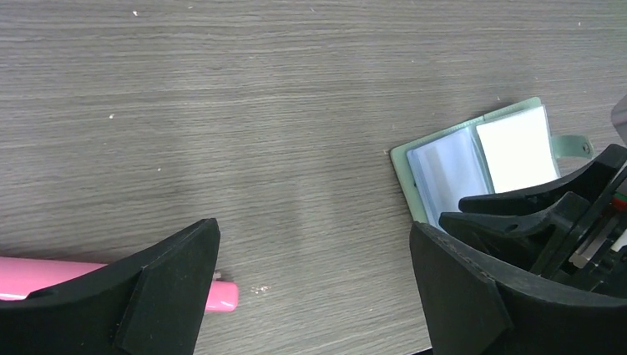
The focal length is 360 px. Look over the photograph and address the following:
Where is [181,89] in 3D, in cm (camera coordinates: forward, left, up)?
(25.5, 9.2, 6.1)

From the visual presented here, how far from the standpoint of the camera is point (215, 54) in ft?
0.863

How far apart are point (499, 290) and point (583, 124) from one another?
0.397 meters

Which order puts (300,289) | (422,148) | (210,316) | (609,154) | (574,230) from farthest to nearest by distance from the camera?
(422,148), (300,289), (210,316), (609,154), (574,230)

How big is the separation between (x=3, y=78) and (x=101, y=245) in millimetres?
117

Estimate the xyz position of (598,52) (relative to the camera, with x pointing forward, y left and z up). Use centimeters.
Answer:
(39.0, -31.3, 13.8)

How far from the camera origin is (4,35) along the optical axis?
224mm

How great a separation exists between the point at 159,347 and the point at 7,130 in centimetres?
20.7

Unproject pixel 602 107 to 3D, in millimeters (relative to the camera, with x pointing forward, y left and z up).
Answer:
(388, -317, 77)

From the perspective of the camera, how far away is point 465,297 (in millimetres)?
95

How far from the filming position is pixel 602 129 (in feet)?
1.268

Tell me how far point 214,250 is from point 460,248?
0.094 metres

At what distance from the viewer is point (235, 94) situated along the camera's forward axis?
0.873ft

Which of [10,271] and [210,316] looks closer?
[10,271]

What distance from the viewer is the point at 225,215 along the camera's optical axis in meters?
0.260

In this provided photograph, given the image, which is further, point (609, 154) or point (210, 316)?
point (210, 316)

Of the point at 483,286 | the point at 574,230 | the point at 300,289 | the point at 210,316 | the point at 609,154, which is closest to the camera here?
the point at 483,286

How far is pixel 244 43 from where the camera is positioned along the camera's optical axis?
270 mm

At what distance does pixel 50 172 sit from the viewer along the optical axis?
0.228 meters

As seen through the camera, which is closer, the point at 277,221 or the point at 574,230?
the point at 574,230

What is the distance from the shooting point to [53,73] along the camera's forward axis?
0.231 metres

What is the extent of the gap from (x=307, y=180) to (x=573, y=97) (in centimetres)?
30.7

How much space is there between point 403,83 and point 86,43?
238mm
